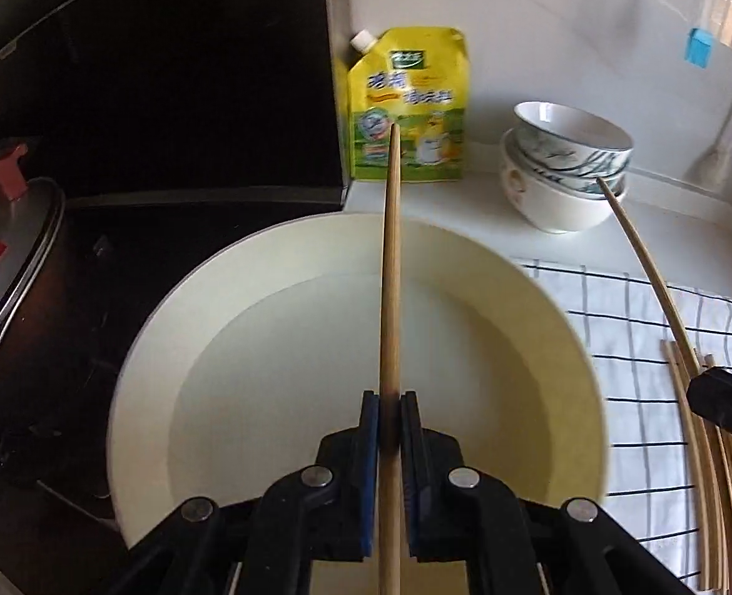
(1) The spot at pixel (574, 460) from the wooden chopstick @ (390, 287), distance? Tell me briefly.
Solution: The distance is about 15.4 centimetres.
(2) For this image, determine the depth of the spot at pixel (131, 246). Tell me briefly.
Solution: That's 39.7 centimetres.
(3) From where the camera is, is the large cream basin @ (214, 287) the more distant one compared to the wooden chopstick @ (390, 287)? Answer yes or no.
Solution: Yes
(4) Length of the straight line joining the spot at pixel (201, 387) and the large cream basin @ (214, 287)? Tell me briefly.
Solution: Looks like 7.3 centimetres.
